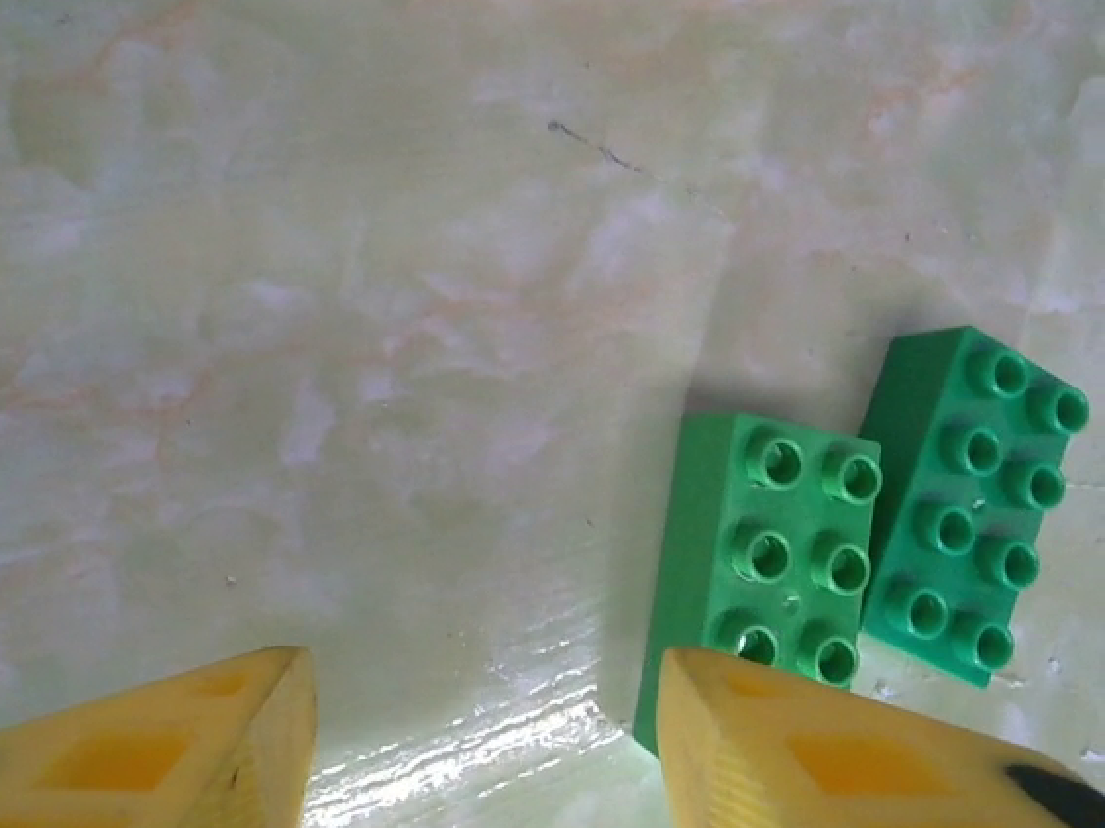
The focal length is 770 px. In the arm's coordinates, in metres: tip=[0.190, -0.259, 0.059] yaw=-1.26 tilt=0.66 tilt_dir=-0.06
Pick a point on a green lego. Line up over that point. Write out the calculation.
Green lego: pixel (972, 422)
Going straight down, the gripper lands at: (418, 586)
Error right in the picture ≈ 0.102 m
Error up in the picture ≈ 0.031 m
Picture right, in the arm's axes = (cos(yaw), sin(yaw)) = (cos(-1.26), sin(-1.26)) = (0.306, -0.952)
Picture up, in the arm's axes = (-sin(yaw), cos(yaw)) = (0.952, 0.306)
Move = error right × picture right + error up × picture up = 0.102 × (0.306, -0.952) + 0.031 × (0.952, 0.306) = (0.061, -0.088) m
Target = tip + move = (0.190, -0.259) + (0.061, -0.088) = (0.251, -0.347) m
Distance to move = √(0.061² + (-0.088)²) = 0.107 m
Already lined up (within 0.02 m)? 0.107 ≥ 0.02, so no
